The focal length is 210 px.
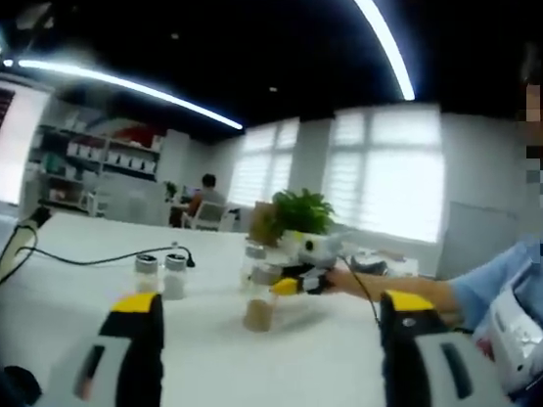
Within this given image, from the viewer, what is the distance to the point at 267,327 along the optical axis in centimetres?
33.1

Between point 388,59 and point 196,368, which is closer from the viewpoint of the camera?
point 196,368

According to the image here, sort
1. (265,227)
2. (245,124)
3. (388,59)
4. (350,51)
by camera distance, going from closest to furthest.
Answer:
(265,227) < (388,59) < (350,51) < (245,124)

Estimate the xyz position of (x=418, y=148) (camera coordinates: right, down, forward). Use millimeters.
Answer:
(1850, -703, 2019)

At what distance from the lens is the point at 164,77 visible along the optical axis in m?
2.808

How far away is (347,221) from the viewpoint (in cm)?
258.7

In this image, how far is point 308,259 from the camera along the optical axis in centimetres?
41.5

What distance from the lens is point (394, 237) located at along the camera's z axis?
2109 millimetres

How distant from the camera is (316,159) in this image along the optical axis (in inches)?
121.99

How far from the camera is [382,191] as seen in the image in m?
2.321

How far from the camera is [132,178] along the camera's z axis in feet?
4.100

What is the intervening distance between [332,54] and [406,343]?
2720mm

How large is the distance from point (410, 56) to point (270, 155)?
2995 mm

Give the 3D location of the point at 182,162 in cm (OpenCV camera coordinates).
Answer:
(-239.7, -109.6, 505.9)

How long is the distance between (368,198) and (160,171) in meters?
4.661

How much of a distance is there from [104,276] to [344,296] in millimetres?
663

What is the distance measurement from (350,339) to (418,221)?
7.391ft

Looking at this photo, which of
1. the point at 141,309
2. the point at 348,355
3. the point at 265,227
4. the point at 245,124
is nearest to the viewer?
the point at 141,309

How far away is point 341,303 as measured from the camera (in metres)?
0.500

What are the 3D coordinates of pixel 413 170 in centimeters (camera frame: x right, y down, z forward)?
(174.7, -40.8, 205.1)

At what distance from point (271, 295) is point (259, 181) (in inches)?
144.11

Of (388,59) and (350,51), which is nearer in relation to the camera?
(388,59)

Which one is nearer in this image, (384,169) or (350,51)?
(350,51)
